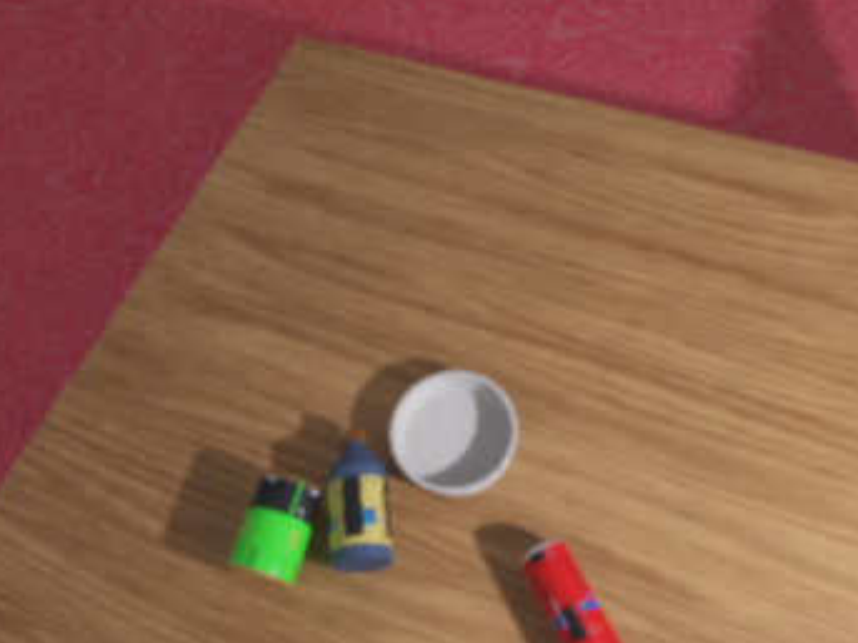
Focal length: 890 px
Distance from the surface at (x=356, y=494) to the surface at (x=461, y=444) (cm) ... 14.7 cm
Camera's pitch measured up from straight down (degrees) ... 29°
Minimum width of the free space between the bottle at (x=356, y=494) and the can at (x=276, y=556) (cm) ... 0.9 cm
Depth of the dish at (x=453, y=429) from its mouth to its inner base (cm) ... 3.4 cm
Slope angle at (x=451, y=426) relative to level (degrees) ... 0°
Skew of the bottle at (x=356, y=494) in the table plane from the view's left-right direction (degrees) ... 84°
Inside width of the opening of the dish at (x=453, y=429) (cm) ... 13.9 cm
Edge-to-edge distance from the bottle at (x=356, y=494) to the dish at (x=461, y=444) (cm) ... 1.7 cm
